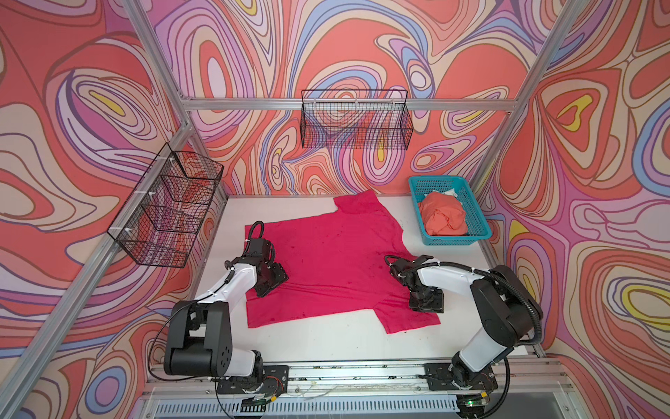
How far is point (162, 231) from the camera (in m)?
0.77
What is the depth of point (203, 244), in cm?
109.2
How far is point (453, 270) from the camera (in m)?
0.58
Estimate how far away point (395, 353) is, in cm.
79.8
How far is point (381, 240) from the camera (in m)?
1.07
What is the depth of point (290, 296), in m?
0.91
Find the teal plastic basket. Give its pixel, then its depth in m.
(418, 187), 1.207 m
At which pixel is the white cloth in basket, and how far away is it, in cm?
(453, 194), 120.3 cm
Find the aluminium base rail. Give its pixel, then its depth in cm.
(354, 390), 73.6 cm
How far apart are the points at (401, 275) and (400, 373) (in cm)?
31.4
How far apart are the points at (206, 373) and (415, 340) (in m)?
0.63
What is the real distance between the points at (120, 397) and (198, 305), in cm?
45.7
